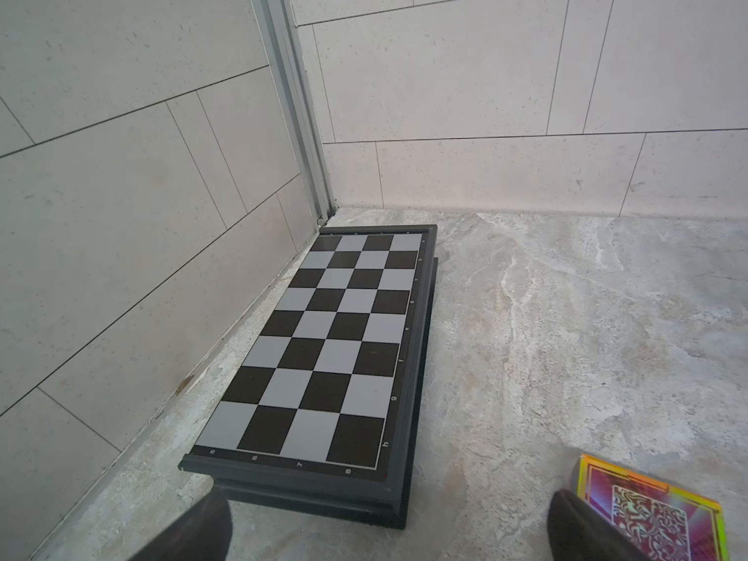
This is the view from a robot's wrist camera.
fingers-to-shiny patterned card at <673, 524> vertical offset, gripper frame: Down 6 cm
fingers to the chessboard at <310, 432> forward along the gripper's pointing direction: 7 cm
the shiny patterned card at <673, 524> L-R distance from jaws: Right 12 cm
the shiny patterned card at <673, 524> ahead of fingertips along the approach axis: 3 cm
the chessboard at <310, 432> left-right relation to gripper: Left
